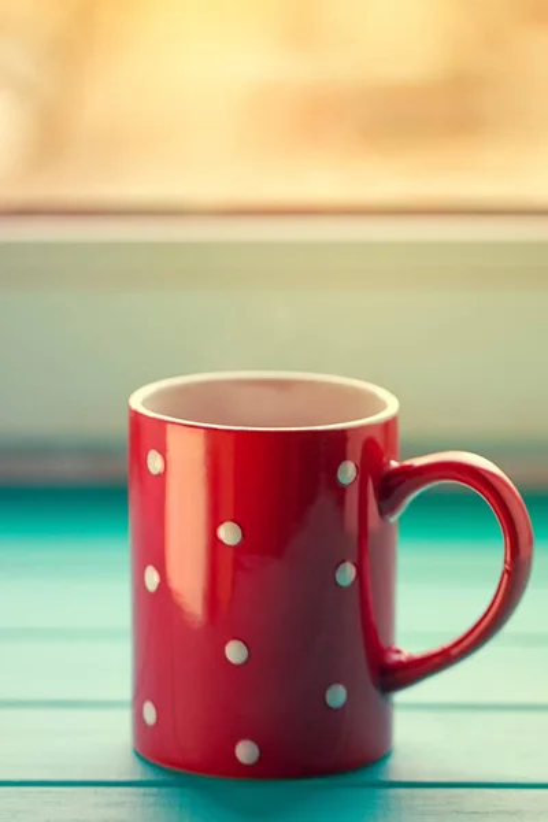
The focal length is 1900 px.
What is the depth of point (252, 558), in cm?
54.1
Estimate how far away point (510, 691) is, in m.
0.621
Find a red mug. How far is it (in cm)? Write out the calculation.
Location: (282, 571)
Opposite edges: (258, 777), (304, 374)
Size in the image = √((304 − 258)² + (777 − 374)²) = 406 px
True size ≈ 11.7 cm
Depth = focal length × true size ÷ size in the image = 1900 × 11.7 ÷ 406 = 54.8 cm
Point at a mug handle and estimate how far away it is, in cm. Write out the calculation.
Location: (513, 566)
Opposite edges: (447, 667), (469, 454)
Size in the image = √((469 − 447)² + (667 − 454)²) = 214 px
True size ≈ 6.2 cm
Depth = focal length × true size ÷ size in the image = 1900 × 6.2 ÷ 214 = 55.0 cm
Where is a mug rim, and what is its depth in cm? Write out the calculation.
Location: (266, 376)
Opposite edges: (129, 397), (397, 400)
Size in the image = √((397 − 129)² + (400 − 397)²) = 268 px
True size ≈ 8.1 cm
Depth = focal length × true size ÷ size in the image = 1900 × 8.1 ÷ 268 = 57.4 cm
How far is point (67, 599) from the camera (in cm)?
70.5
